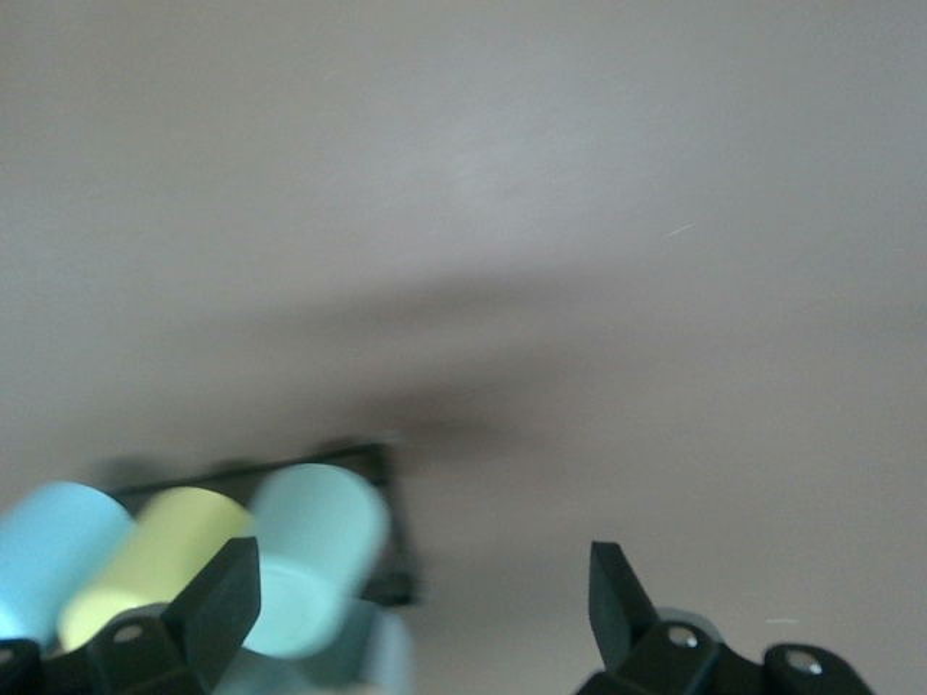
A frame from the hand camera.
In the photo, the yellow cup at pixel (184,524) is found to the left of the gripper.
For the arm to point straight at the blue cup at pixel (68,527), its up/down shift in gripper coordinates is 5.8 cm down.
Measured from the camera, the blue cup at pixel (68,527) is 31.3 cm away.
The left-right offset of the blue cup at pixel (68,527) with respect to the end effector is 21.3 cm to the left.
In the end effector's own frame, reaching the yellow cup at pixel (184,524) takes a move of 14.8 cm to the left, 5.7 cm down and 14.8 cm forward.
